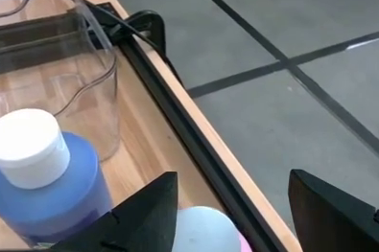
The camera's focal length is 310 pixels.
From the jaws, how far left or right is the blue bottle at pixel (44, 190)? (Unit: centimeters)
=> left: 8.2
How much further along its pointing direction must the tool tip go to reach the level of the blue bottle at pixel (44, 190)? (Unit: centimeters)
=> 2.0
